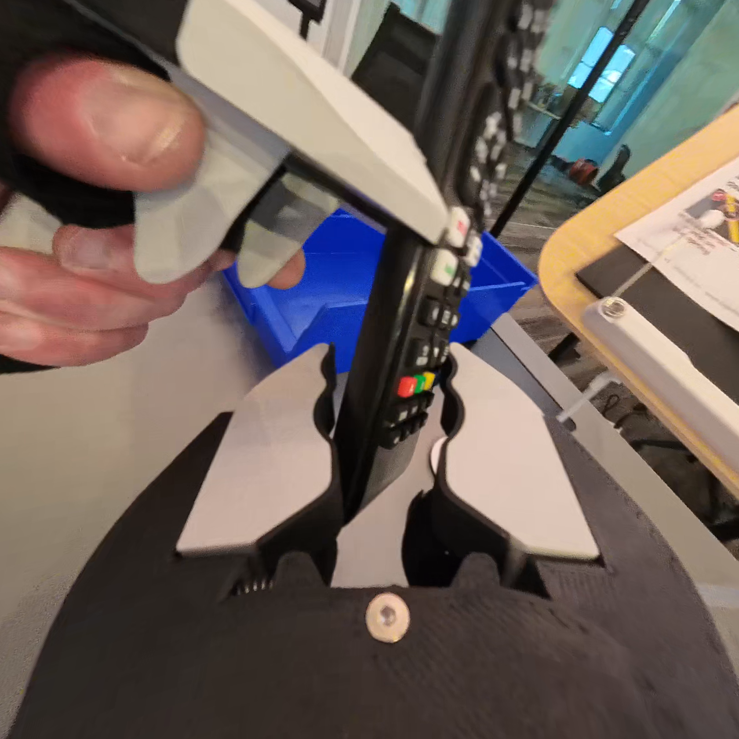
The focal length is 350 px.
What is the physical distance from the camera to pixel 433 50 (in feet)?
3.38

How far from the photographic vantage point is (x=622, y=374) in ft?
0.66

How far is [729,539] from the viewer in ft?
4.51

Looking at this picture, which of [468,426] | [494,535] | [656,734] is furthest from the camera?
[468,426]

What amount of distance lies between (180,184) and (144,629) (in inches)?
3.18

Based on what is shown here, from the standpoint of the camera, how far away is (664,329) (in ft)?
0.63

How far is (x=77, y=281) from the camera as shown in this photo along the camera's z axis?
4.32 inches

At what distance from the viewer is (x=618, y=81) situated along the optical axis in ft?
14.18

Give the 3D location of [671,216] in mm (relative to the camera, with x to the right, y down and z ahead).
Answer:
(194, -97, 216)

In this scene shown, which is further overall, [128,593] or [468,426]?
[468,426]

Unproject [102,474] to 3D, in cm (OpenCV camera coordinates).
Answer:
(-15.8, 6.3, 22.1)

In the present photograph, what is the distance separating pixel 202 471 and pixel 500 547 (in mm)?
62

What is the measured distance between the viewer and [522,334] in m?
0.51

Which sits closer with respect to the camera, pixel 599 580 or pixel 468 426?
pixel 599 580

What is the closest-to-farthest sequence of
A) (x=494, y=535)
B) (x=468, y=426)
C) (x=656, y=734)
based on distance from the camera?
(x=656, y=734)
(x=494, y=535)
(x=468, y=426)

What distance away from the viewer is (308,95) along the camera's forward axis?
2.47 inches

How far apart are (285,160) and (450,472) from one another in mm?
74

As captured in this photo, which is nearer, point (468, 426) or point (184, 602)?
point (184, 602)

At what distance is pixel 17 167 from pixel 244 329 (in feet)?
0.87

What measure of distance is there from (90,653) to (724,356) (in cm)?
26.3

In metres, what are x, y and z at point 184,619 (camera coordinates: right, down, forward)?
(-0.027, 0.037, 0.054)

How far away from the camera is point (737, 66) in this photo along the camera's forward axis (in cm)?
331.7

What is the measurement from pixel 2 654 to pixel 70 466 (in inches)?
3.48
